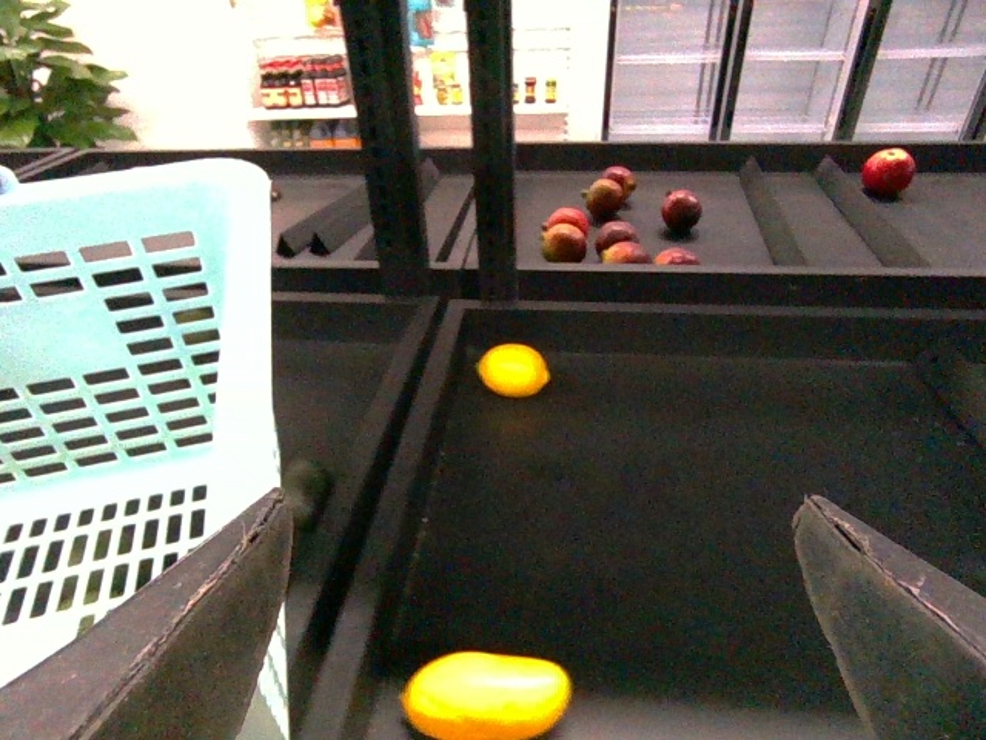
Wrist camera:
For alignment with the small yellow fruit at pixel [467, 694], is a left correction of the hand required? Yes
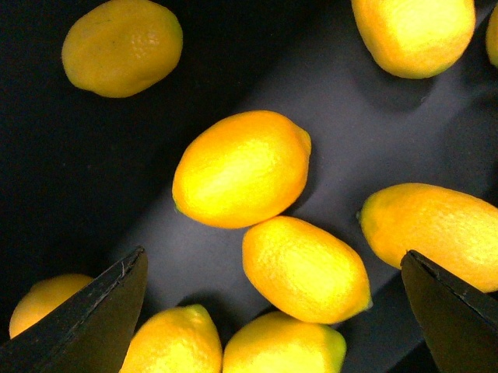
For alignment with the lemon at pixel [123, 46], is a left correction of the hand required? Yes
